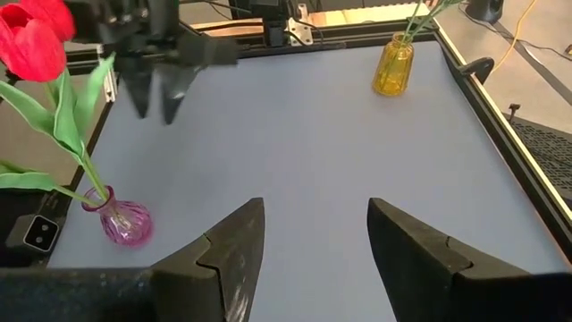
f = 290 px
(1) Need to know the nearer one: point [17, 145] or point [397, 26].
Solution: point [17, 145]
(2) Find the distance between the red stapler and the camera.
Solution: I don't see any red stapler in this image.
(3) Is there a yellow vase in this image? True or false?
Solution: true
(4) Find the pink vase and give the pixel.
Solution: [126, 219]
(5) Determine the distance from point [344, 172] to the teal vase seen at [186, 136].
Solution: I can't spot any teal vase.
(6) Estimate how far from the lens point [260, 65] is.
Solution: 677 millimeters
